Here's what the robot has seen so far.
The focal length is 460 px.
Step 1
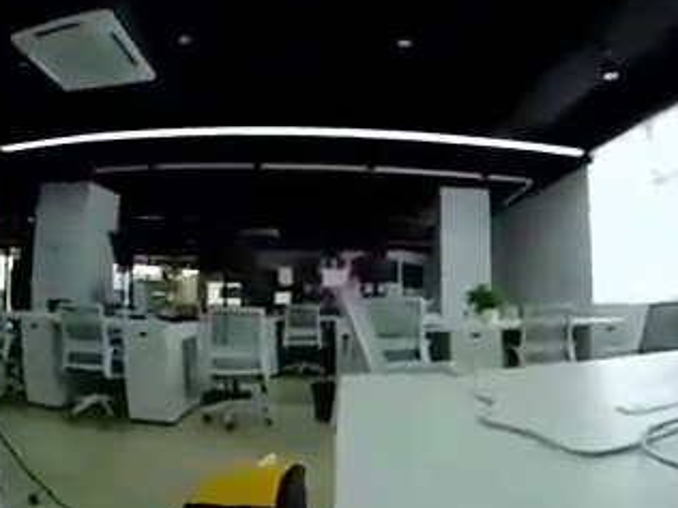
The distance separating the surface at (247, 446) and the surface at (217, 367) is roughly 2.5ft.
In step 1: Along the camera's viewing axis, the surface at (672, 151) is 10.2ft out.
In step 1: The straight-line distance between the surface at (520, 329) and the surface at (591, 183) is 7.6ft.
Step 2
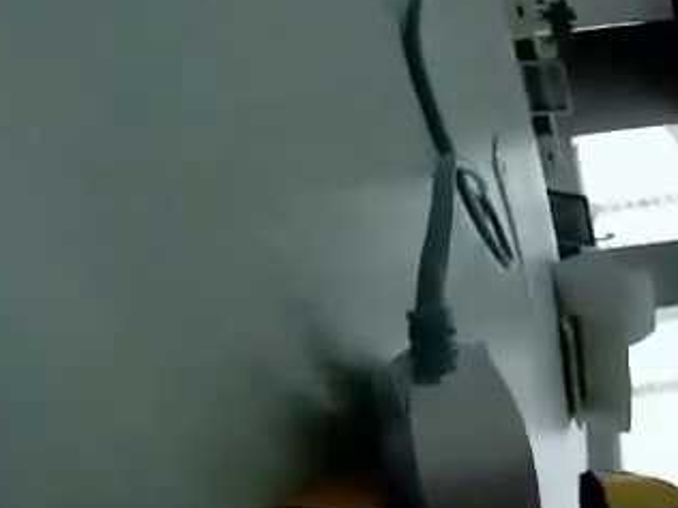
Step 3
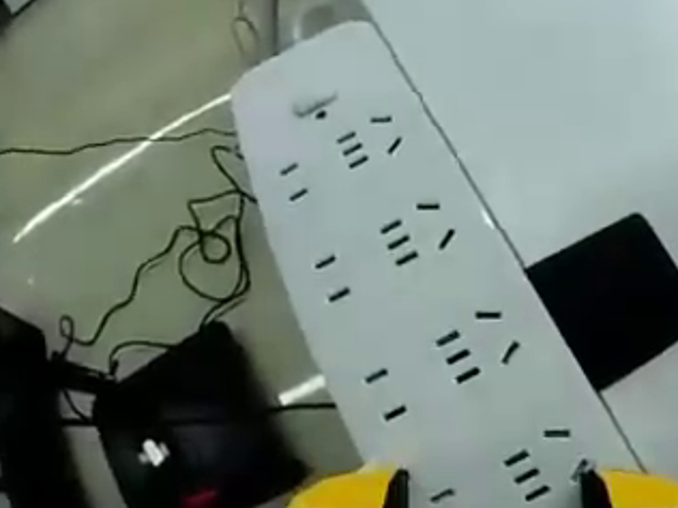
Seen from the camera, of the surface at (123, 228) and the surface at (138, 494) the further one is the surface at (123, 228).
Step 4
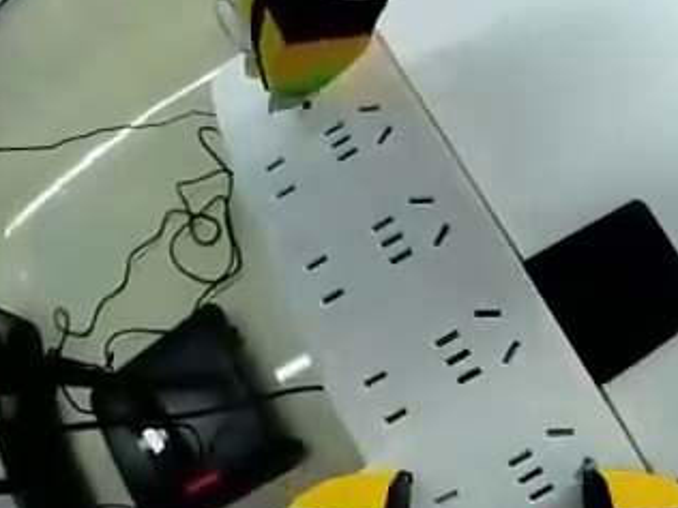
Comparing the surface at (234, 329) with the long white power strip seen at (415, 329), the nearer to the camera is the long white power strip seen at (415, 329).
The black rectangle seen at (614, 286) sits 0.4ft from the camera.
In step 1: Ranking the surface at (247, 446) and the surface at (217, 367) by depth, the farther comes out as the surface at (217, 367).
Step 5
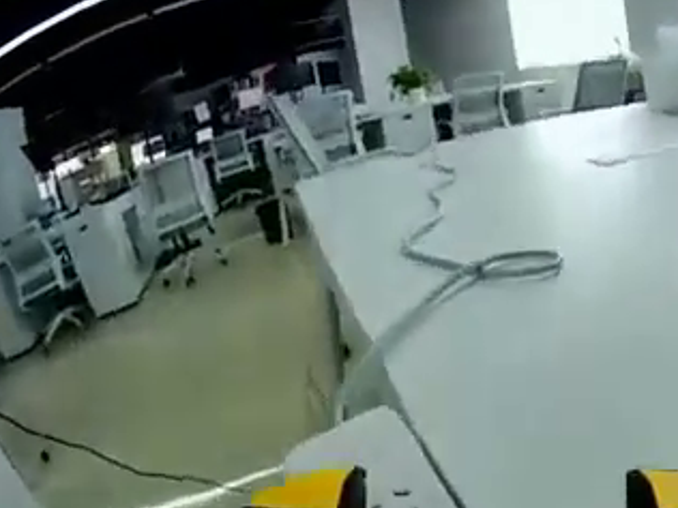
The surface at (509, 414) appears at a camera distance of 0.7ft.
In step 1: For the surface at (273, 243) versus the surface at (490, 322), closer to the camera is the surface at (490, 322).
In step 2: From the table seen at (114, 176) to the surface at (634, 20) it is 19.4ft.
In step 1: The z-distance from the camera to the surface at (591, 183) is 14.7ft.
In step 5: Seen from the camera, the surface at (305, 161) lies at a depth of 4.4ft.
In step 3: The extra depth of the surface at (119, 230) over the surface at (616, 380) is 3.5ft.
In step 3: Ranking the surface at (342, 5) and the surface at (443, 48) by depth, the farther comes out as the surface at (342, 5).
